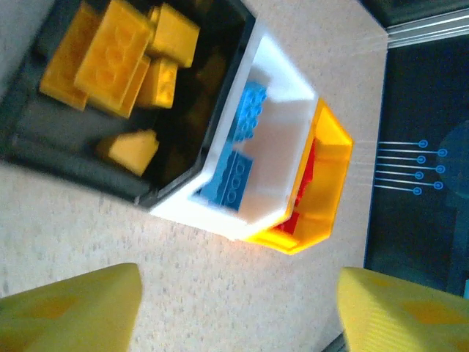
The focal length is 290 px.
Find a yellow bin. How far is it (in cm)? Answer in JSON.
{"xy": [315, 212], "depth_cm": 39.6}
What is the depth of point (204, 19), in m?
0.241
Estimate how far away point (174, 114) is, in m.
0.246
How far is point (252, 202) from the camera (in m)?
0.315
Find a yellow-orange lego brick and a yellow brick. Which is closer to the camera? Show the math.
Yellow-orange lego brick: pixel (56, 84), depth ≈ 18.4 cm
Yellow brick: pixel (157, 91), depth ≈ 22.0 cm
Comparison: 18.4 < 22.0
Answer: yellow-orange lego brick
